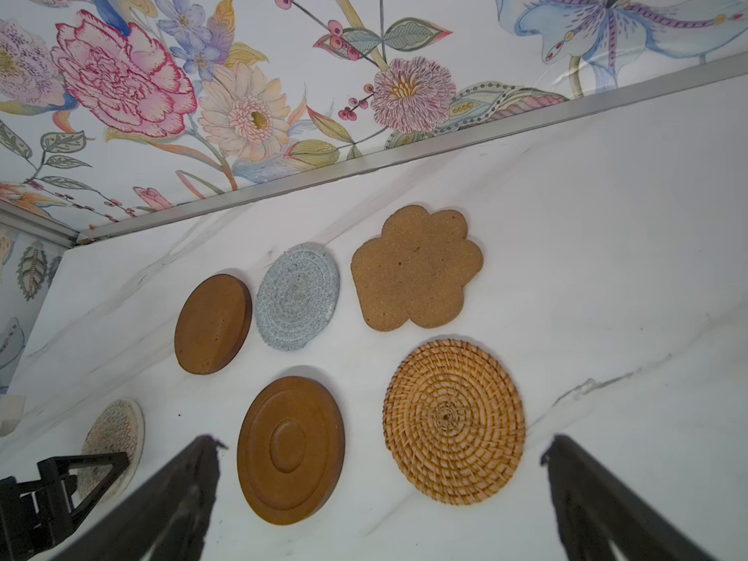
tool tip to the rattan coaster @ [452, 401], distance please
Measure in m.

0.175 m

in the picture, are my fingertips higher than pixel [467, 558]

yes

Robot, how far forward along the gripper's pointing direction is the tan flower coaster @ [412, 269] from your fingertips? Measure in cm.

21.3 cm

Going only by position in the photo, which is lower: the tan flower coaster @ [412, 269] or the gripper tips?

the gripper tips

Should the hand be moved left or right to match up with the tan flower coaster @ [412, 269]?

right

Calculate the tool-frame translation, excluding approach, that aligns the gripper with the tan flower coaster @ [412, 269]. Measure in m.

0.027 m right, 0.050 m down

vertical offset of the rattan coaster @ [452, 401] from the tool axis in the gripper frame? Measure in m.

0.111 m down

